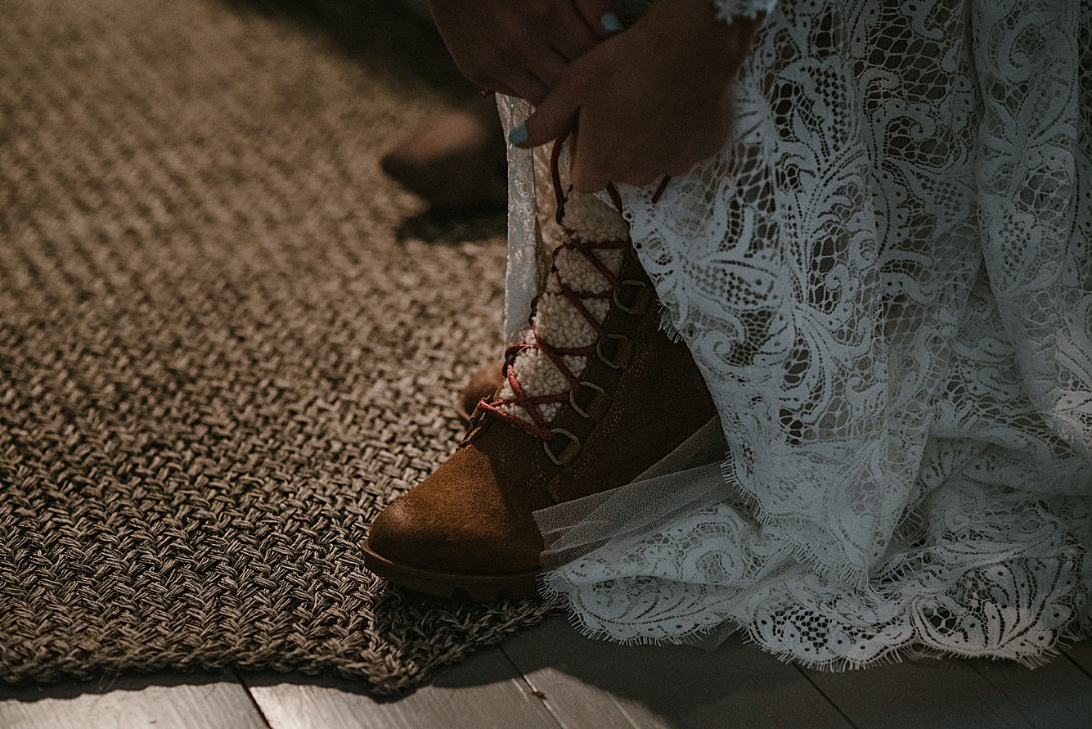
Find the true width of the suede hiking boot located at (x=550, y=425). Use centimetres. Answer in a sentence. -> The width across the suede hiking boot located at (x=550, y=425) works out to 11.5 centimetres.
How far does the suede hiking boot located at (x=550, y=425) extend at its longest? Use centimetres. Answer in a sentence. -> Measured along its longest side, the suede hiking boot located at (x=550, y=425) is about 27.5 centimetres.
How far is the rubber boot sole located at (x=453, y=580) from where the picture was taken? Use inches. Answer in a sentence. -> The depth of the rubber boot sole located at (x=453, y=580) is 40.7 inches.
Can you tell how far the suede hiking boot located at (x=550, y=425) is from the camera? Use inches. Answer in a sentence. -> The suede hiking boot located at (x=550, y=425) appears at a camera distance of 42.2 inches.
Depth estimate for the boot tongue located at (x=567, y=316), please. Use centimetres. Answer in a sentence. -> Looking through the camera, the boot tongue located at (x=567, y=316) is about 106.9 centimetres away.
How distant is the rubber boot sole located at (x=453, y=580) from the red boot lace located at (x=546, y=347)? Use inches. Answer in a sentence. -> Measured point to point, the red boot lace located at (x=546, y=347) and the rubber boot sole located at (x=453, y=580) are 7.1 inches apart.
